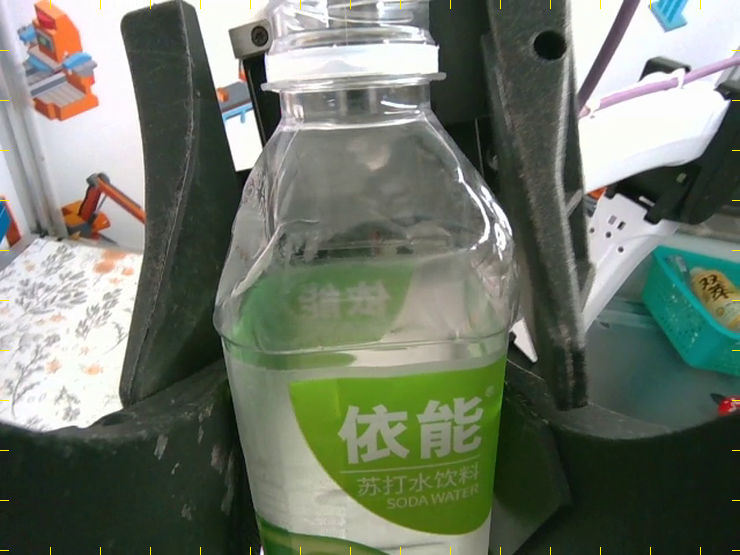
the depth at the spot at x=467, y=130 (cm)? 14.3
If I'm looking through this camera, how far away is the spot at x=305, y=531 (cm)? 8.8
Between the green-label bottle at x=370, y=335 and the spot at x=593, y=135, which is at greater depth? spot at x=593, y=135
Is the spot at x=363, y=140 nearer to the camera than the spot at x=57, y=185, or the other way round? spot at x=363, y=140
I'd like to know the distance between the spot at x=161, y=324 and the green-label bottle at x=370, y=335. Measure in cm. 4.9
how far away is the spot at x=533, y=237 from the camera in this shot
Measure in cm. 8.5
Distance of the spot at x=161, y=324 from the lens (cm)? 9.6
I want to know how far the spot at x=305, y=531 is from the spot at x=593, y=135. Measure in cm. 30.6
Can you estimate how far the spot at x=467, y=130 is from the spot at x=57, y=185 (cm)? 84.5
